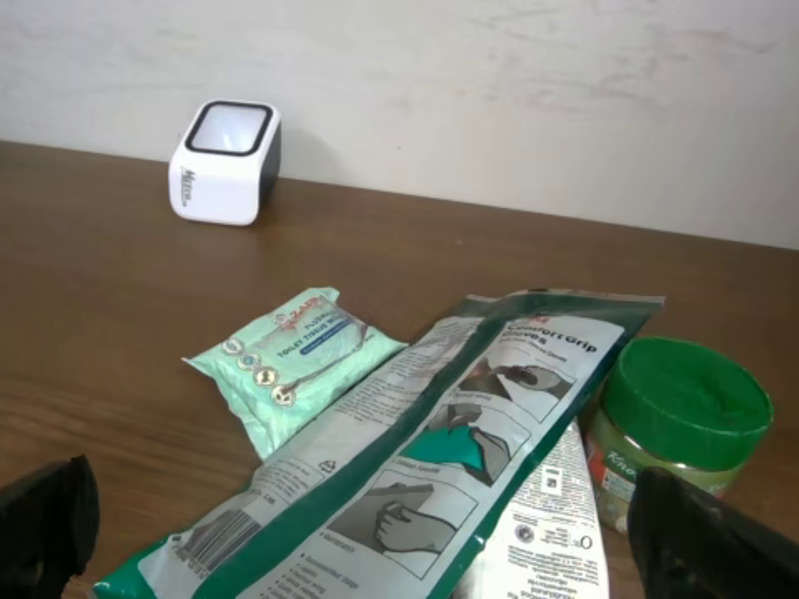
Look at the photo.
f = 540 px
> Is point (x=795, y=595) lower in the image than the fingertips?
Yes.
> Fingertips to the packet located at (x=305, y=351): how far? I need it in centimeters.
The packet located at (x=305, y=351) sits 24.1 cm from the gripper's fingertips.
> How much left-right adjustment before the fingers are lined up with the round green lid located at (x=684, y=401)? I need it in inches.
The side offset from the fingertips to the round green lid located at (x=684, y=401) works out to 5.9 in to the right.
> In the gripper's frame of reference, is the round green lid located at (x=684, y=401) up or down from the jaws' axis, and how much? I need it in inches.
For the arm to point straight at the round green lid located at (x=684, y=401), its up/down shift in the gripper frame is 2.8 in down.
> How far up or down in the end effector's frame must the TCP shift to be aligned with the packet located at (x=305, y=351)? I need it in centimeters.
In the gripper's frame, the vertical correction needed to align with the packet located at (x=305, y=351) is 9.8 cm down.
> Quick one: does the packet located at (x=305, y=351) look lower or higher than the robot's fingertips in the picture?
The packet located at (x=305, y=351) is higher in the picture.
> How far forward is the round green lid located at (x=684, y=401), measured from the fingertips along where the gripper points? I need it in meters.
Along the gripper's pointing direction, the round green lid located at (x=684, y=401) lies ahead of the fingertips by 0.129 m.
